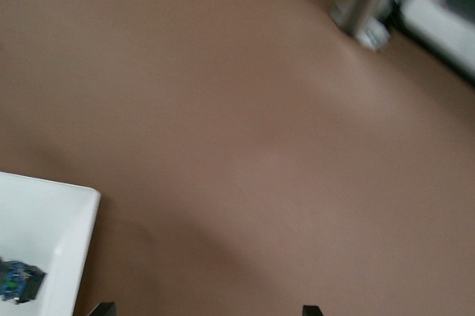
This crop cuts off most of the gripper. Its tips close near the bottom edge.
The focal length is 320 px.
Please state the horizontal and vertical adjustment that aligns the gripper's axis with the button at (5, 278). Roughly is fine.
left 23 cm, down 4 cm
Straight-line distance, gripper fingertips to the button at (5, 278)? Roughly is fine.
28 cm
